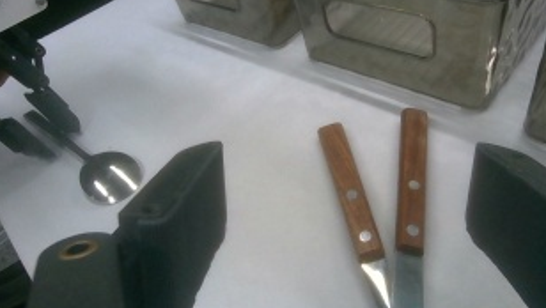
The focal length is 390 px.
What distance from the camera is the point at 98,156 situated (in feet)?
0.956

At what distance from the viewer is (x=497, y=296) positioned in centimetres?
16.1

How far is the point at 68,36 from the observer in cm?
47.7

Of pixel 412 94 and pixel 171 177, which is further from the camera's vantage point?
pixel 412 94

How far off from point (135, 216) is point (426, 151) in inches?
7.20

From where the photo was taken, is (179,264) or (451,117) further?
(451,117)

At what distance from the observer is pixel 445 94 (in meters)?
0.236

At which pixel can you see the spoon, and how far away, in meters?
(109, 174), 0.281 meters

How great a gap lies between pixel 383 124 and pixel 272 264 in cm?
11.4

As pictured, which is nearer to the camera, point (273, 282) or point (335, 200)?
point (273, 282)

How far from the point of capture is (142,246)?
0.067 m

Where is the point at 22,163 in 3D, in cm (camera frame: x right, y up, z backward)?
(-19.8, -0.7, -32.7)

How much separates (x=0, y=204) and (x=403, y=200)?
0.931 ft

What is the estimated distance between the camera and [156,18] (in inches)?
17.71

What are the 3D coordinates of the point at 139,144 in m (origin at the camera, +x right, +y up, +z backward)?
(-0.100, 0.008, -0.303)

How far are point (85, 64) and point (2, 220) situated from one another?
19.0 cm

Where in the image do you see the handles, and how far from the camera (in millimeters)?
(412,181), 199 millimeters

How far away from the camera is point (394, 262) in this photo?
0.608 feet

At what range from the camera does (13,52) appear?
0.290 m
